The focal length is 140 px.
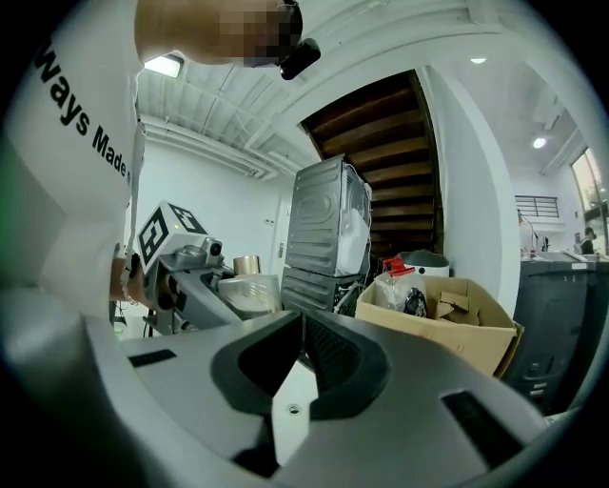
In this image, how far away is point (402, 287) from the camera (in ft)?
1.831

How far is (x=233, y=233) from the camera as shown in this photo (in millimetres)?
2298

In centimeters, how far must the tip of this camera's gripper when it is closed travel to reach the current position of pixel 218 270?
13.7

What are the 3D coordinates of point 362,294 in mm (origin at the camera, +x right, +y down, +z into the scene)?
(224, 212, 525)

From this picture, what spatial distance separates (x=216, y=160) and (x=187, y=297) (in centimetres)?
261.5

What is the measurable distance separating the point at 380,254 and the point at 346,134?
1974 mm

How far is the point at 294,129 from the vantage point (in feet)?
4.788

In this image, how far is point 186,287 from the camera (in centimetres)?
10.8

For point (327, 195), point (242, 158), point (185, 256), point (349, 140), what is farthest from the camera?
point (242, 158)

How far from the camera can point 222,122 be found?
1.545 meters

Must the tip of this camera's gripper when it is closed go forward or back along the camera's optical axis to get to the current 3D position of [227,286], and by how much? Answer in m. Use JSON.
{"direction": "forward", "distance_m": 0.022}

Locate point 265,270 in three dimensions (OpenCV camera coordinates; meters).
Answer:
(-0.789, 0.573, 2.744)

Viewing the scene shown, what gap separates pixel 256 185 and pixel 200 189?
1.020 meters

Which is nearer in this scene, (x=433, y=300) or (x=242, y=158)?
(x=433, y=300)

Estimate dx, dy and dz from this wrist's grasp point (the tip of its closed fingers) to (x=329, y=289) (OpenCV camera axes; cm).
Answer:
(16.2, 25.1, 76.8)

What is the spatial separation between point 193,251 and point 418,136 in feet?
6.436

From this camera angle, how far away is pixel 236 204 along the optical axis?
231.9 centimetres

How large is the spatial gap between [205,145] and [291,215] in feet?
5.814

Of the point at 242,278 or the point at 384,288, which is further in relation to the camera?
the point at 384,288

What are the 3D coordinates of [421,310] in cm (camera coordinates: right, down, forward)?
(51.8, 30.9, 50.5)

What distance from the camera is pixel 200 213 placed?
190.3 centimetres

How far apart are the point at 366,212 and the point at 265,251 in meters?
2.101

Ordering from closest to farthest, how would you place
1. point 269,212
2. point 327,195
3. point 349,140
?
point 327,195, point 349,140, point 269,212

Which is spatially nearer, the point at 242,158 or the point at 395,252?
the point at 242,158

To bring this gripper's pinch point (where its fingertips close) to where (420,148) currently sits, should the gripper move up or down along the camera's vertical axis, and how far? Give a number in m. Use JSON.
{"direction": "up", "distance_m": 1.000}

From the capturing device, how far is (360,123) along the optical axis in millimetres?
1275

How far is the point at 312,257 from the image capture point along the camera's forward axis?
39.60 inches
